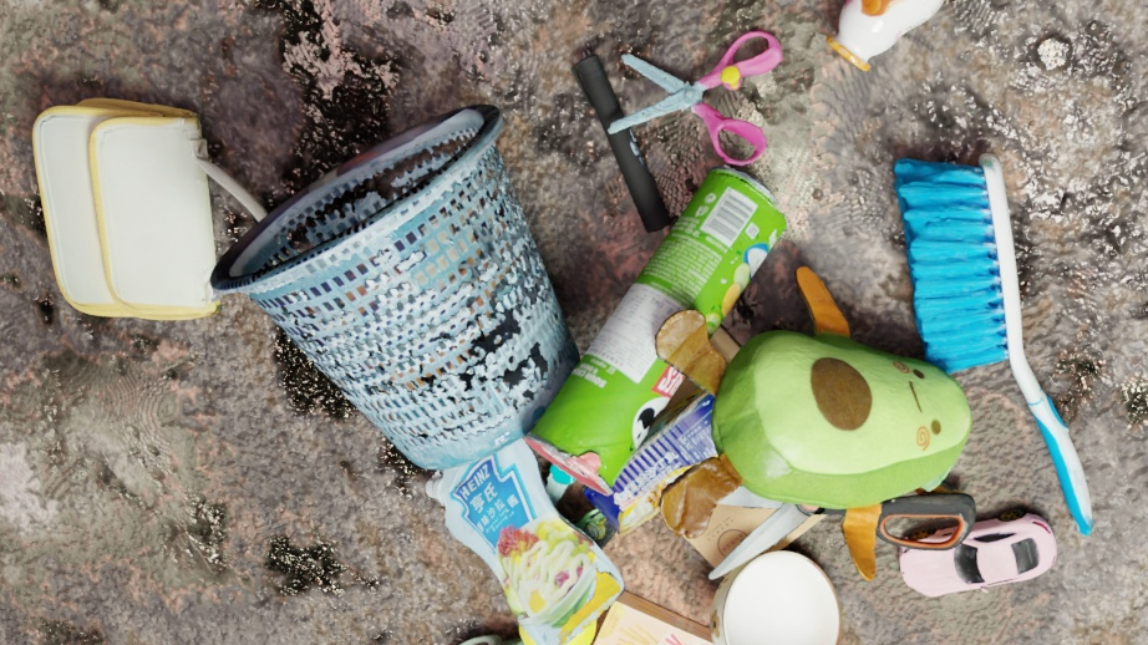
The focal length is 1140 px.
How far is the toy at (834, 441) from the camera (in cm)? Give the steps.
Opposite edges: (663, 497), (972, 499)
Actual size parallel to the image plane ≈ 21.2 cm
Apparent size = √((972 - 663)² + (499 - 497)²) = 309 px
Distance = focal length · actual size / apparent size = 1140 · 21.2 / 309 = 78.2 cm
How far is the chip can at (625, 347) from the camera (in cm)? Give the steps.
Opposite edges: (756, 180), (562, 474)
Actual size parallel to the image plane ≈ 24.5 cm
Apparent size = √((756 - 562)² + (474 - 180)²) = 352 px
Distance = focal length · actual size / apparent size = 1140 · 24.5 / 352 = 79.3 cm
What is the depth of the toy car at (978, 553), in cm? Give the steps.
Opposite edges: (899, 567), (1055, 539)
Actual size parallel to the image plane ≈ 12.6 cm
Apparent size = √((1055 - 899)² + (567 - 539)²) = 158 px
Distance = focal length · actual size / apparent size = 1140 · 12.6 / 158 = 90.9 cm
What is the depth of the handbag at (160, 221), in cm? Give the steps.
Opposite edges: (41, 210), (264, 210)
Actual size parallel to the image plane ≈ 17.4 cm
Apparent size = 264 - 41 = 223 px
Distance = focal length · actual size / apparent size = 1140 · 17.4 / 223 = 89.0 cm
